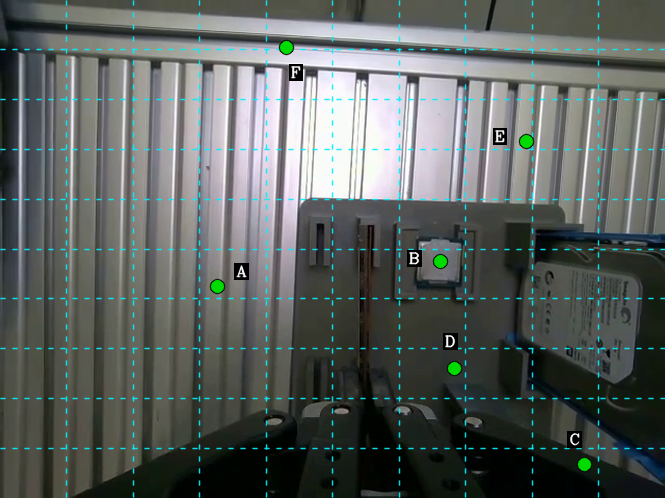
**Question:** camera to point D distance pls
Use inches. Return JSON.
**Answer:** {"estimate_in": 12.7}

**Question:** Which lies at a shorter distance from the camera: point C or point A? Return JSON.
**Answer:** {"estimate": "point C"}

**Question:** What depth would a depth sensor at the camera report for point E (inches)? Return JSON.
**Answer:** {"estimate_in": 12.6}

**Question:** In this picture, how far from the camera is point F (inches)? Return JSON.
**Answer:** {"estimate_in": 12.4}

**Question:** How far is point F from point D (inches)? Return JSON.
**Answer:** {"estimate_in": 11.2}

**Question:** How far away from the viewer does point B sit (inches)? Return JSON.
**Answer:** {"estimate_in": 12.0}

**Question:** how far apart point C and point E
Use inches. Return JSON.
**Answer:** {"estimate_in": 11.1}

